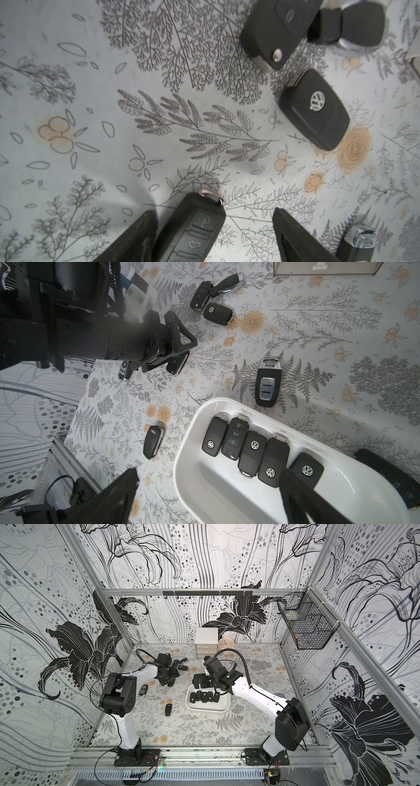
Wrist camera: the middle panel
What is the longest measurement of the Audi key near (153, 442)?
A) 13.6 inches
B) 8.0 inches
C) 4.7 inches
D) 2.7 inches
D) 2.7 inches
how far away is the Audi key near (153, 442) from the camera in this shot
A) 12.5 inches
B) 7.3 inches
A) 12.5 inches
